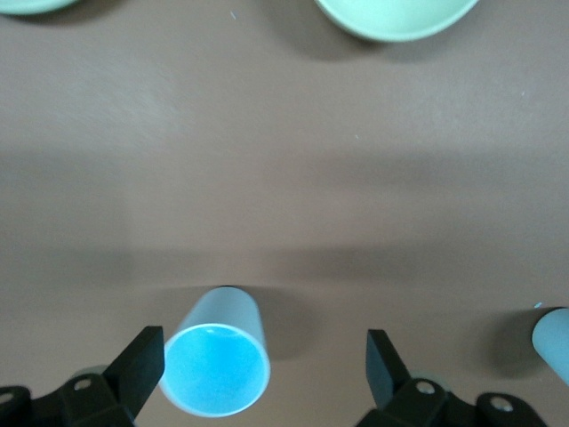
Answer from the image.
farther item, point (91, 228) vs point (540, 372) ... Point (540, 372)
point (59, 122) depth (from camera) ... 27.8 centimeters
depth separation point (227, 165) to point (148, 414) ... 5.6 centimeters
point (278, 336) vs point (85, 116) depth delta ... 5.4 centimeters
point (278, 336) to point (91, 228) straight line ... 19.7 centimeters
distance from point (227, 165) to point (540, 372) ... 38.1 centimeters
